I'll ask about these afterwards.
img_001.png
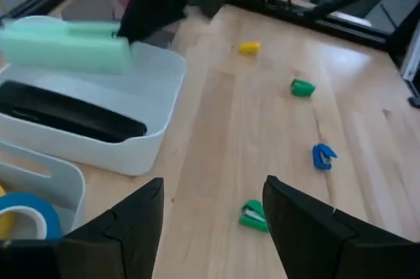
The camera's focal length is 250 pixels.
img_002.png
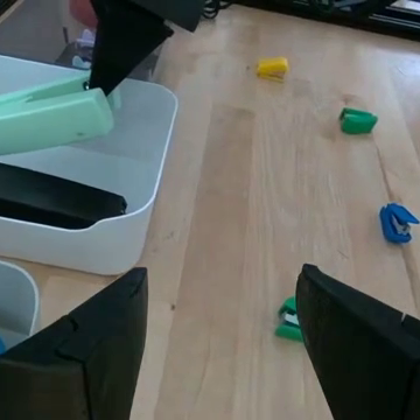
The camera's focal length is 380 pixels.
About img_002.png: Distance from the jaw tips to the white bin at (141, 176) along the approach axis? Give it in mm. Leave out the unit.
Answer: 237
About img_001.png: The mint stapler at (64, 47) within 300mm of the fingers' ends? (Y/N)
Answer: Y
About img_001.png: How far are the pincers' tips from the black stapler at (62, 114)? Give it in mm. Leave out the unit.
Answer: 190
